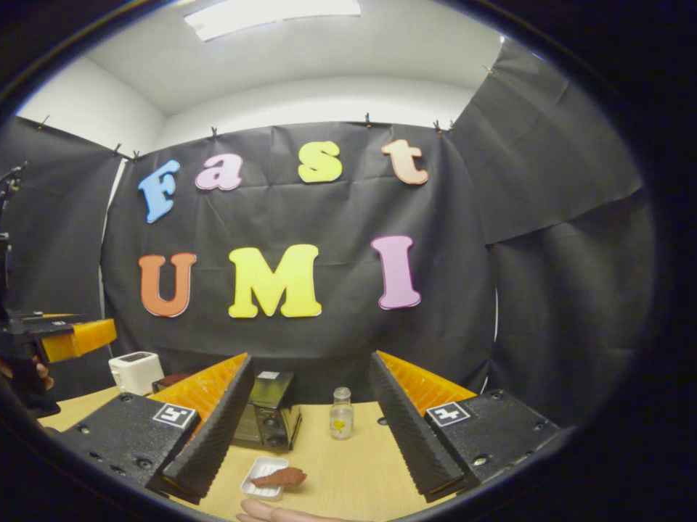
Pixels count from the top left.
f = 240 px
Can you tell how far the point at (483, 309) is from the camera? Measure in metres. Depth: 0.861 metres.
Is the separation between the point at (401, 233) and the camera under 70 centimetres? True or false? False.
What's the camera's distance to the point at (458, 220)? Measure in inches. Roughly 37.7 inches from the viewpoint.
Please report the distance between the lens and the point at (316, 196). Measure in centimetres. Around 93.3 centimetres.
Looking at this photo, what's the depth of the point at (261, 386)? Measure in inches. That's 18.9 inches.
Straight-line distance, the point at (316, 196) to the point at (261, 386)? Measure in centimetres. Straight line: 81.3 centimetres.
